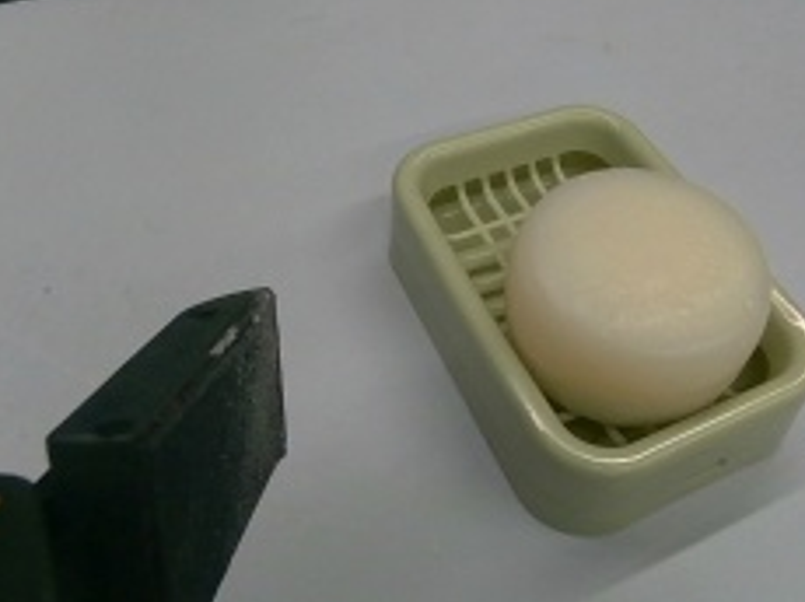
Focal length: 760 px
how wide would u say the round cream soap bar is
Use inches. Reply in plain English. It's about 2.5 inches across.
